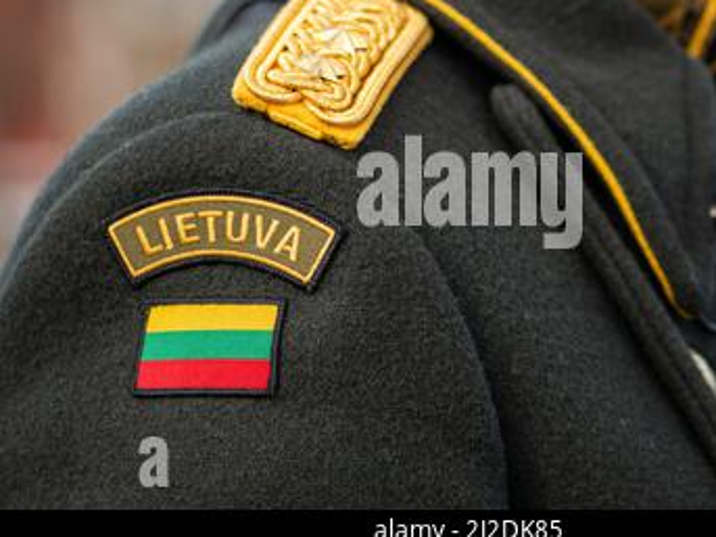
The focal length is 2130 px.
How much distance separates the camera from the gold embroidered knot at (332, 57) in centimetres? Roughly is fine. 75 cm
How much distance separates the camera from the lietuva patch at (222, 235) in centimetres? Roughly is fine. 71 cm
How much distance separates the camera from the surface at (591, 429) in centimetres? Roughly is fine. 74 cm
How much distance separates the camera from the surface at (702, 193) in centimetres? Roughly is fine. 80 cm
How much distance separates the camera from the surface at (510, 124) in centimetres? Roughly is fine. 77 cm
